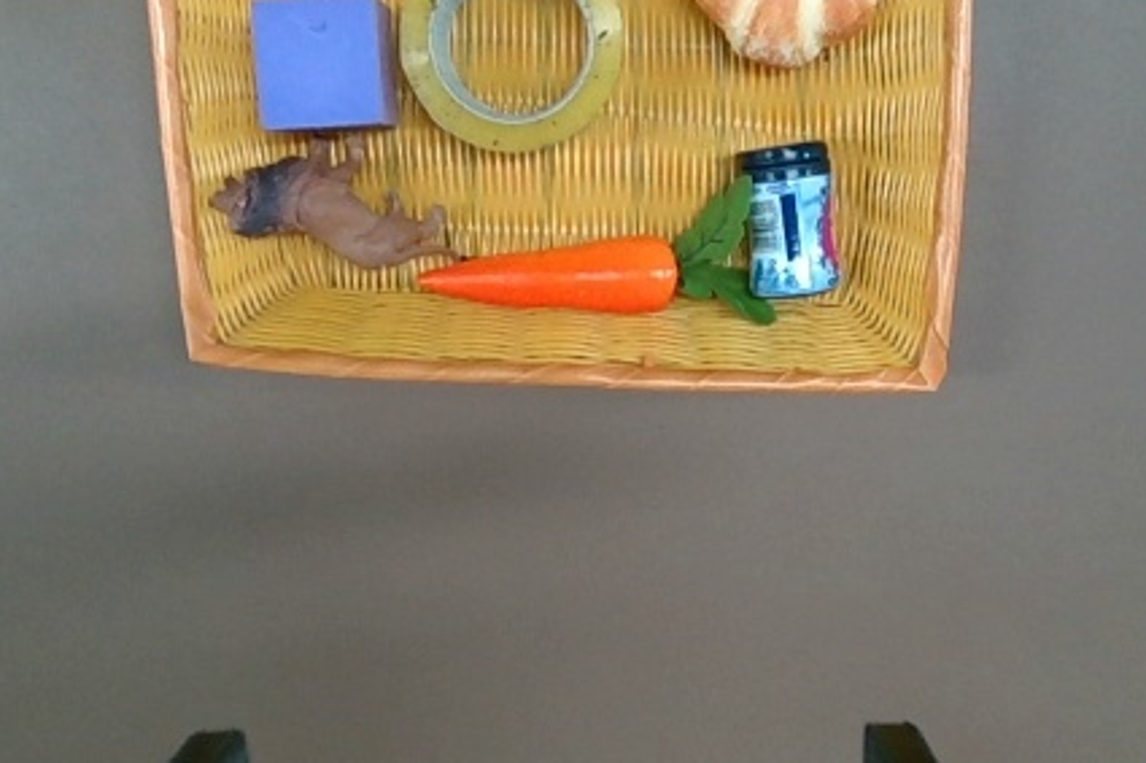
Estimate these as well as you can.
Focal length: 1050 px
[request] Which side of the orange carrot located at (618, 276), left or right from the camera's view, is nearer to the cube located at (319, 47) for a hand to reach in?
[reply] left
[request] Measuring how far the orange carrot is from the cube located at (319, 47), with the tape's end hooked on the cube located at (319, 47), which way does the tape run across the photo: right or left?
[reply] right
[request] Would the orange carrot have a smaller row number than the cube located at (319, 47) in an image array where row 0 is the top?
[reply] no
